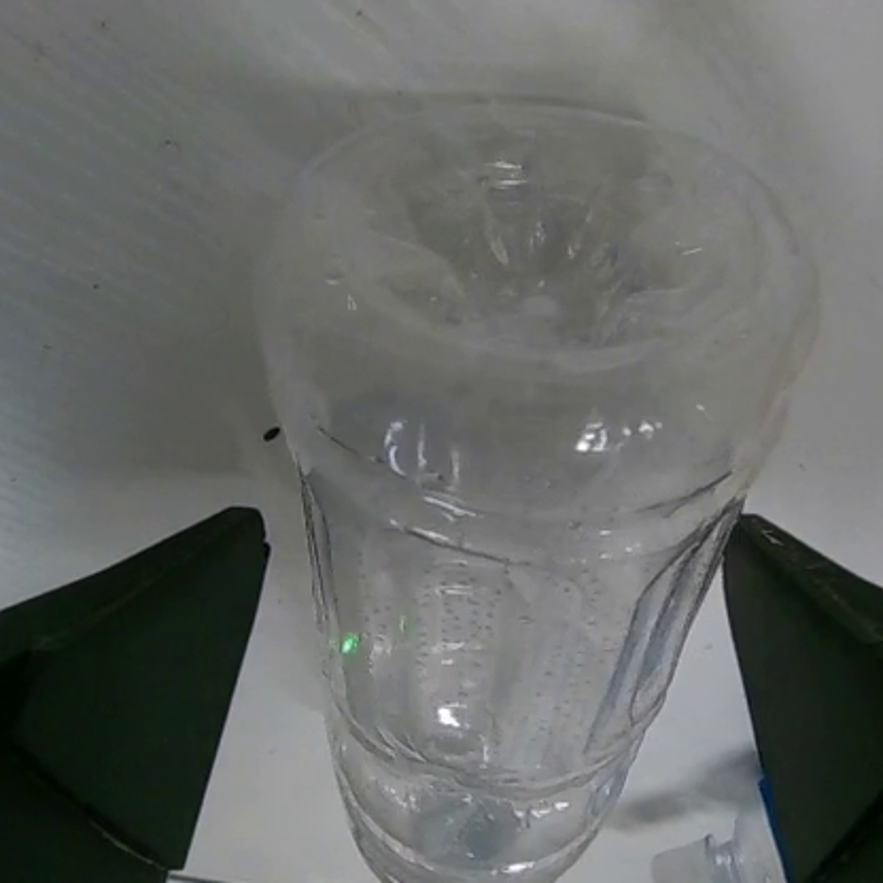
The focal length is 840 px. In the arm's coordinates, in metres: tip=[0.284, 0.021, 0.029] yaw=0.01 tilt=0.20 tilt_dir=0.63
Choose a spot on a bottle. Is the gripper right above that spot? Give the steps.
Bottle: pixel (538, 313)
Where the gripper would land: (484, 506)
Gap right in the picture ~ 0.011 m
Gap up in the picture ~ 0.034 m
Picture right, in the arm's axes = (cos(yaw), sin(yaw)) = (cos(0.01), sin(0.01)) = (1.000, 0.010)
Picture up, in the arm's axes = (-sin(yaw), cos(yaw)) = (-0.010, 1.000)
Move = gap right * picture right + gap up * picture up = 0.011 * (1.000, 0.010) + 0.034 * (-0.010, 1.000) = (0.011, 0.034) m
Target = tip + move = (0.284, 0.021) + (0.011, 0.034) = (0.295, 0.055) m
Distance to move = sqrt(0.011**2 + 0.034**2) = 0.036 m
Lined up (within 0.02 m)? 0.036 >= 0.02, so no
